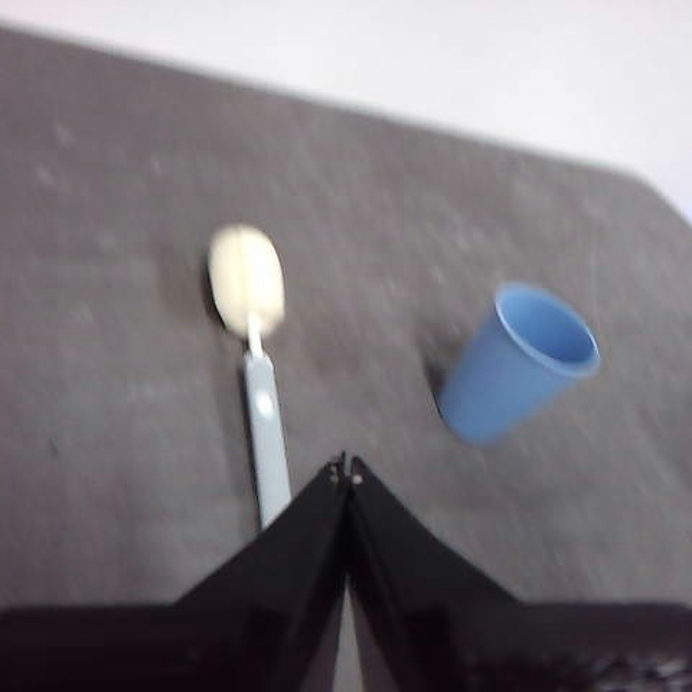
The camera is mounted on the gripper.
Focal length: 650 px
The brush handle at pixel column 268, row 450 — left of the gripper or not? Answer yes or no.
yes
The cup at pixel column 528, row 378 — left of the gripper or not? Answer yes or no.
no
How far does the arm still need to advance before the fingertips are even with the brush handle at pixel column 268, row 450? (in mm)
237 millimetres along the approach axis.
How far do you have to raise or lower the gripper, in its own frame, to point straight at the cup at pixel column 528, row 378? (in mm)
Move the gripper 100 millimetres down.
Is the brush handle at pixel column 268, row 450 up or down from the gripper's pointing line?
Go down.
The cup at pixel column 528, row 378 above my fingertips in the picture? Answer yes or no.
Yes.
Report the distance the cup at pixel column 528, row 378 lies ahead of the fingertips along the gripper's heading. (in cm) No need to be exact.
The cup at pixel column 528, row 378: 29 centimetres.
